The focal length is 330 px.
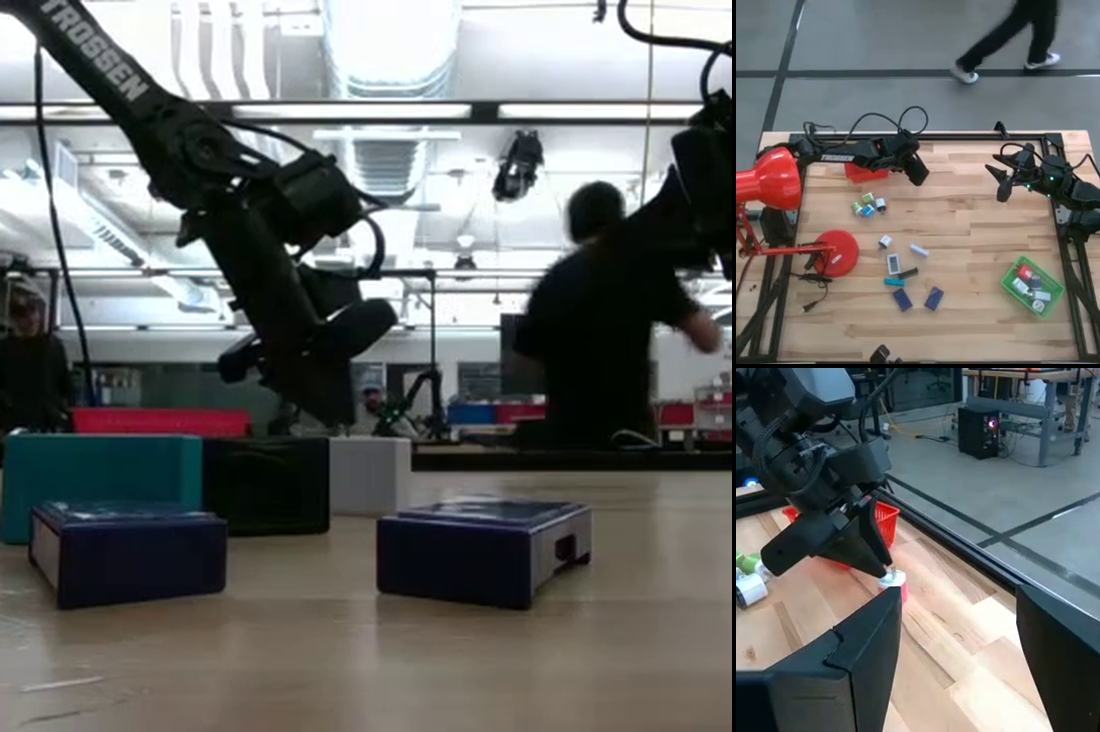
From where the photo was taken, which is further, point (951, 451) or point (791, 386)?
point (951, 451)

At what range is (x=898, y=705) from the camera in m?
0.285

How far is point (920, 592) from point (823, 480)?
0.581ft

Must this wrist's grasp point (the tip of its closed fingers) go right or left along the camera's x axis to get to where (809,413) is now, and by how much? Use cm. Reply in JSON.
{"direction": "left", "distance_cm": 10.2}

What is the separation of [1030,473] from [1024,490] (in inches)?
16.75

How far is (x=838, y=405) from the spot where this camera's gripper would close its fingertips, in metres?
0.225

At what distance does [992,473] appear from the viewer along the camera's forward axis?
3.104 meters

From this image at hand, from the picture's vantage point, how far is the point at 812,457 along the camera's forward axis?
1.017 ft

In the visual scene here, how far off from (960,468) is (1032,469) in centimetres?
69.3

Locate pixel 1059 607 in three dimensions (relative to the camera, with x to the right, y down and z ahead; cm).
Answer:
(3.7, 1.5, 8.4)

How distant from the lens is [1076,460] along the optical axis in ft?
10.652

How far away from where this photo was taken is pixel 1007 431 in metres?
3.343

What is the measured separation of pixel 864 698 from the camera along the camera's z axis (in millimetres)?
68

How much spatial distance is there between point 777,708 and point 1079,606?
5.651ft

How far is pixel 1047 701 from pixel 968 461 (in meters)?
3.525

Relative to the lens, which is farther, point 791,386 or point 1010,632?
point 1010,632

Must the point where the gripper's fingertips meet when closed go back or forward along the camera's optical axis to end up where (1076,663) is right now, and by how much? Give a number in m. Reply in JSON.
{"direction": "back", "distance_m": 0.040}

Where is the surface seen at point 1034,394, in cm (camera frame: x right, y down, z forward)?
(115.7, -155.2, 321.5)

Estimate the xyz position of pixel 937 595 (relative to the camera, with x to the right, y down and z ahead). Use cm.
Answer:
(2.4, 5.4, 40.2)

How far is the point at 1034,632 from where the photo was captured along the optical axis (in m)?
0.088

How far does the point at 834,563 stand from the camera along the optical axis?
479 mm

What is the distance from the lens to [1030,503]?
2.519 meters

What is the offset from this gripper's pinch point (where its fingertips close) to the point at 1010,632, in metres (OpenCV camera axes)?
(0.081, 0.068, 0.233)

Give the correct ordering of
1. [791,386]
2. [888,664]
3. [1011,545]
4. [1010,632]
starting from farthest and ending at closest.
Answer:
[1011,545] → [1010,632] → [791,386] → [888,664]

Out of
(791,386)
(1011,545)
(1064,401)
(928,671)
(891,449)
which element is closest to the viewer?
(791,386)

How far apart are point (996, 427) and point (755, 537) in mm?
3161

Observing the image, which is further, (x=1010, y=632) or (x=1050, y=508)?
(x=1050, y=508)
